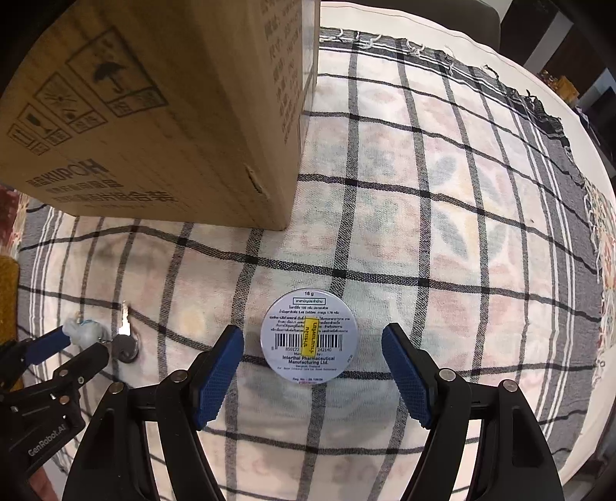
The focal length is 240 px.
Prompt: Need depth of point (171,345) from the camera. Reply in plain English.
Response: Close to 12.9 centimeters.

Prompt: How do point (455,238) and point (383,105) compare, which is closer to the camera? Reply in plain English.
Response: It looks like point (455,238) is nearer.

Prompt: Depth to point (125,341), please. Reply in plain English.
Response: 12.3 centimeters from the camera.

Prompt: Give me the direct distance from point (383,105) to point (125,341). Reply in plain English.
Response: My estimate is 27.2 centimeters.

